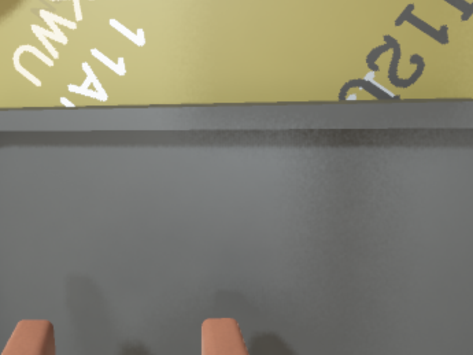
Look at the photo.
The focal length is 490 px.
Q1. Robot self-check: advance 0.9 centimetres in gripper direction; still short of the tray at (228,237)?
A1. Yes

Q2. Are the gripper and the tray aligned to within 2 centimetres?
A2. No

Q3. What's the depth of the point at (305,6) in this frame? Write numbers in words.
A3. Fourteen centimetres

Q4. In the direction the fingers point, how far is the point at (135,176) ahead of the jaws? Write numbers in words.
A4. Three centimetres

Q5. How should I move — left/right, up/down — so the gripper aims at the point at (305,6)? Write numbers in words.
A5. Right: five centimetres and up: nine centimetres

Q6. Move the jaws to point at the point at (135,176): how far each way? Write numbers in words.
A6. Right: zero centimetres and up: three centimetres

